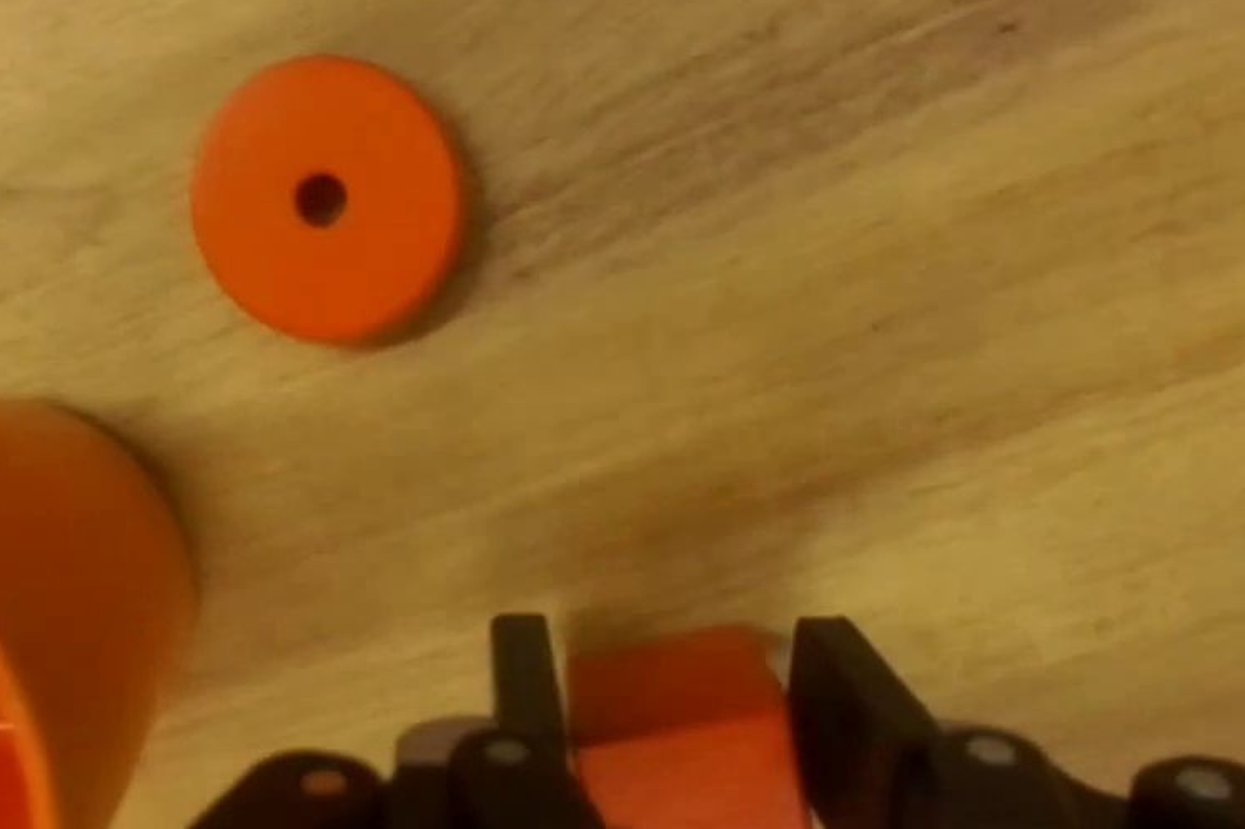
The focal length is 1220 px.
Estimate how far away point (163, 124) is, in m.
0.171
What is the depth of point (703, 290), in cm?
17.2
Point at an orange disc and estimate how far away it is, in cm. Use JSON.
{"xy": [332, 218], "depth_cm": 16.8}
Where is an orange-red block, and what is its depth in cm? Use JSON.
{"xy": [679, 701], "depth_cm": 16.2}
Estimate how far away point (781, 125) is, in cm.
16.6
